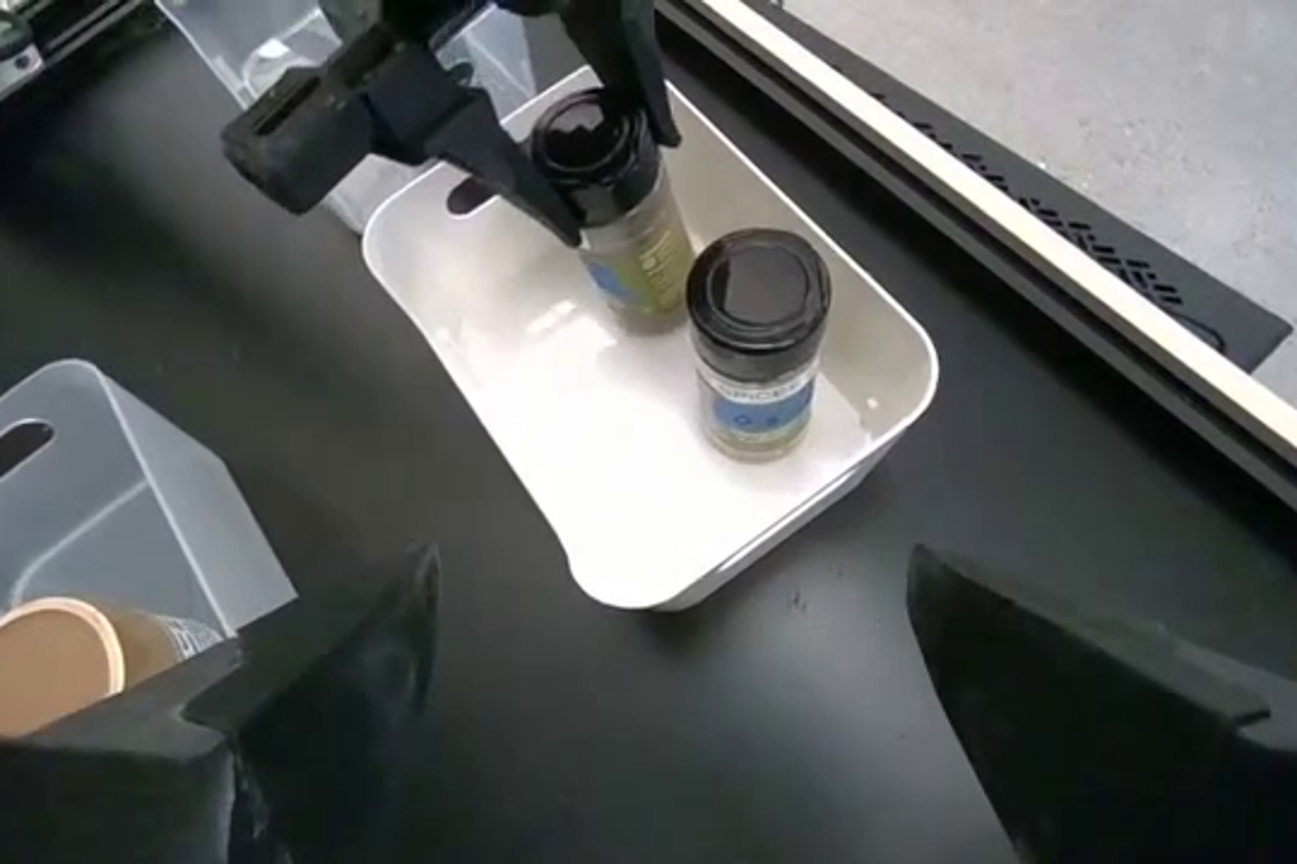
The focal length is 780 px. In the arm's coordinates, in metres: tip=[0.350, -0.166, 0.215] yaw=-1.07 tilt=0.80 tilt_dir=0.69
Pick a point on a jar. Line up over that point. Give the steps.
Jar: at (629, 222)
Where the gripper would land: (740, 707)
Error right in the image ≈ -0.026 m
Error up in the image ≈ 0.159 m
Image right, in the arm's axes = (cos(yaw), sin(yaw)) = (cos(-1.07), sin(-1.07)) = (0.480, -0.877)
Image up, in the arm's axes = (-sin(yaw), cos(yaw)) = (0.877, 0.480)
Move = error right × image right + error up × image up = -0.026 × (0.480, -0.877) + 0.159 × (0.877, 0.480) = (0.127, 0.099) m
New position = tip + move = (0.350, -0.166) + (0.127, 0.099) = (0.477, -0.067) m
Length of the move = √(0.127² + 0.099²) = 0.161 m
Already lined up (within 0.02 m)? 0.161 ≥ 0.02, so no
